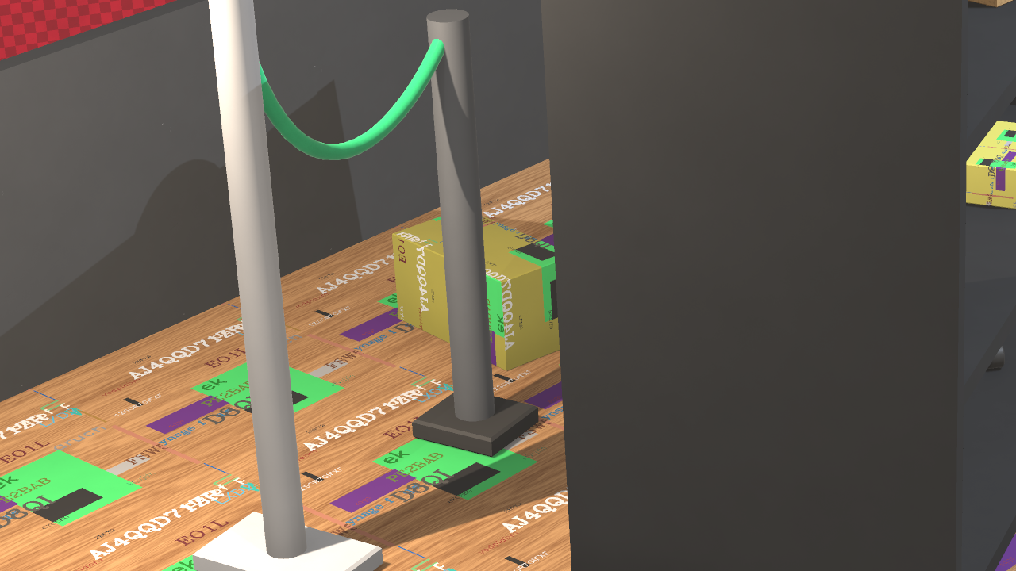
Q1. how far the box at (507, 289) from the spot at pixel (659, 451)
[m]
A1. 0.36 m

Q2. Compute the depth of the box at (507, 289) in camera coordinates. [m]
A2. 2.00 m

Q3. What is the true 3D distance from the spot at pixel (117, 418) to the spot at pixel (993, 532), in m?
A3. 0.65 m

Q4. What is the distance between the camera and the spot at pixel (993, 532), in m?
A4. 1.74 m

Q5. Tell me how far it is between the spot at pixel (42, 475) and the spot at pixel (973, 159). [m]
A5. 0.68 m

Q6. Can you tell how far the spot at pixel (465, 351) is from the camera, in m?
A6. 1.90 m

